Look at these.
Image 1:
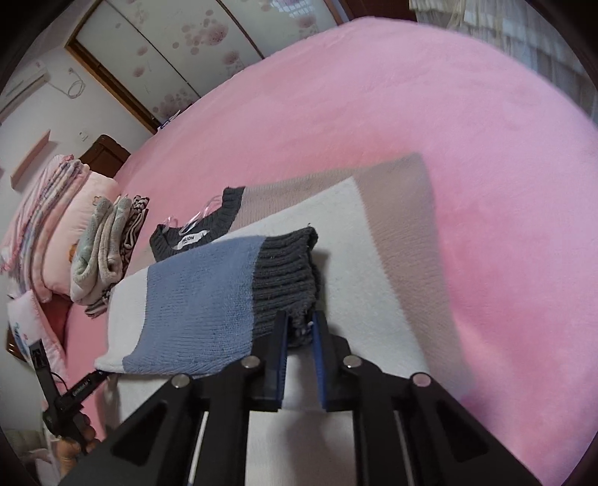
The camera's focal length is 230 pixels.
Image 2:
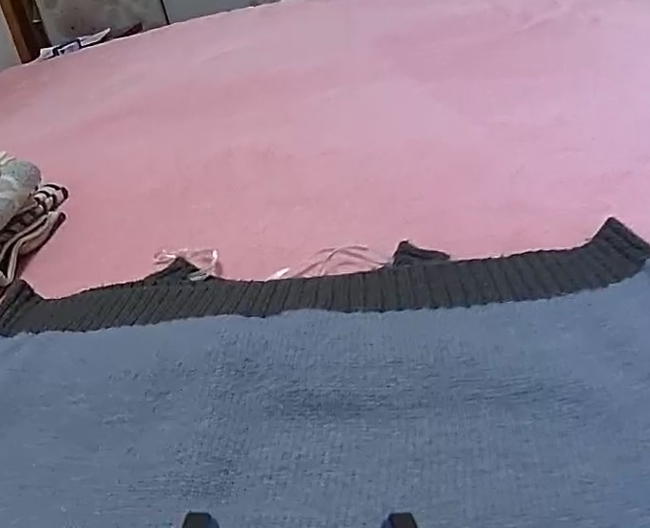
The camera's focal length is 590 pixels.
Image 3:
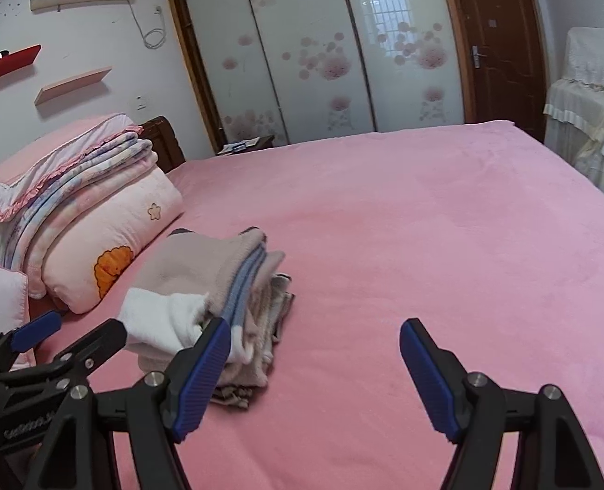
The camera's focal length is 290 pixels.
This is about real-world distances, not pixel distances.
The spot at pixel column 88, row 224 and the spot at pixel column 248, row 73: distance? around 1.828m
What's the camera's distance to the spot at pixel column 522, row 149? around 0.796m
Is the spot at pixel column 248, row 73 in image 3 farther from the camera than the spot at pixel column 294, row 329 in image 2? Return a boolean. true
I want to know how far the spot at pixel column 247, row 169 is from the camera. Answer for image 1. around 0.271m
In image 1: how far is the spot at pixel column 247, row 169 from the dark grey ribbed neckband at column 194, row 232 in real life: around 0.102m
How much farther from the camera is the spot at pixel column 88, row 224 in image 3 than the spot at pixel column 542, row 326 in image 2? 0.415m
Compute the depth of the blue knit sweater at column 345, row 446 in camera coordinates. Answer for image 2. around 0.210m
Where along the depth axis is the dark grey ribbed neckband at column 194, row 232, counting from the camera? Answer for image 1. around 0.255m
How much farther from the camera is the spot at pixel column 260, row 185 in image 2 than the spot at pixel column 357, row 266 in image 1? 0.322m
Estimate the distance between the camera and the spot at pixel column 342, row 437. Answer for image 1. around 0.096m
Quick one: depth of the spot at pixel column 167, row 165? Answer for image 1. around 0.555m
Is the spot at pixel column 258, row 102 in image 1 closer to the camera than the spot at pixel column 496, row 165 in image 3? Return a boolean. true
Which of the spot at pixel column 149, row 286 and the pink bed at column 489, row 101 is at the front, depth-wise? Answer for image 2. the spot at pixel column 149, row 286
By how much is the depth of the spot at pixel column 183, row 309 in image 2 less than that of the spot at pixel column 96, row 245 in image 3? 0.373m
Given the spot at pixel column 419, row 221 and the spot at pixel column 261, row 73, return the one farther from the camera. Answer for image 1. the spot at pixel column 261, row 73
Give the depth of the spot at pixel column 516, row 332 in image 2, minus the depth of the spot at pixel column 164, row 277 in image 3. -0.158m
